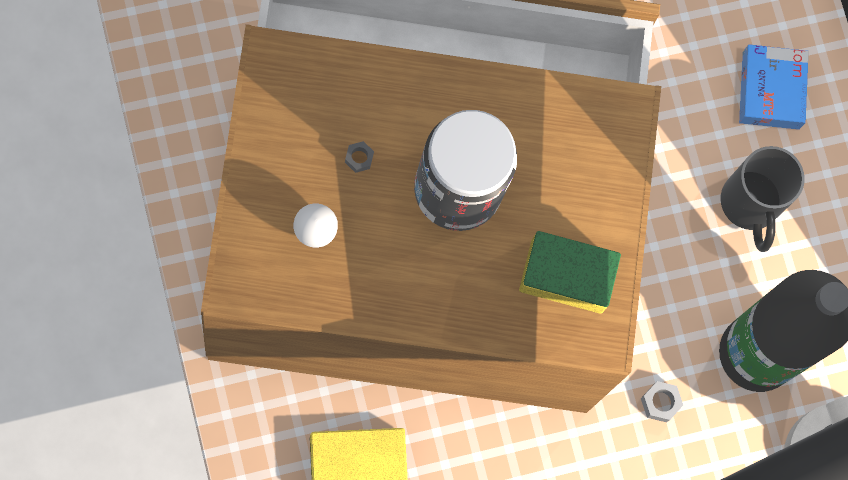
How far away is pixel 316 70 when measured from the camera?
81.72 inches

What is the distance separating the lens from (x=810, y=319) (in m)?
2.039

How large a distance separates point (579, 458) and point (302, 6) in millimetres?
572

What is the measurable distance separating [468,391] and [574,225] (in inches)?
10.67

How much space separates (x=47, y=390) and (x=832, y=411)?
137.2 centimetres

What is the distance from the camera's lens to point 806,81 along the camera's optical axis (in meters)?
2.356

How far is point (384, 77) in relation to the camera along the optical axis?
6.824 ft

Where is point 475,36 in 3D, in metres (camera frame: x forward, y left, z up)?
(2.226, -0.055, 0.217)

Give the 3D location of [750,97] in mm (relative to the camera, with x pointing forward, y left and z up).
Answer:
(2346, -367, 160)

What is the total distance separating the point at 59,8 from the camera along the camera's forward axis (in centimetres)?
321.8

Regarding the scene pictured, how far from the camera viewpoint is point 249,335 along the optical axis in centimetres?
208.3

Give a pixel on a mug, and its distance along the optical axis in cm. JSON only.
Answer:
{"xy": [762, 192], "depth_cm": 234.8}

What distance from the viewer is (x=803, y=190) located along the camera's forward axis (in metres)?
2.357

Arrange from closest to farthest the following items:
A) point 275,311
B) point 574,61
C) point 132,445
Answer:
point 275,311 → point 574,61 → point 132,445

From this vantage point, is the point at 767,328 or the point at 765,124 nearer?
the point at 767,328

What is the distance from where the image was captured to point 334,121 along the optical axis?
81.32 inches

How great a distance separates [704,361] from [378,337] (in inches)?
17.90

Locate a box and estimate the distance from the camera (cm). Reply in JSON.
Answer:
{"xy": [774, 87], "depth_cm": 235.1}

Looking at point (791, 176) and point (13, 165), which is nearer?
point (791, 176)
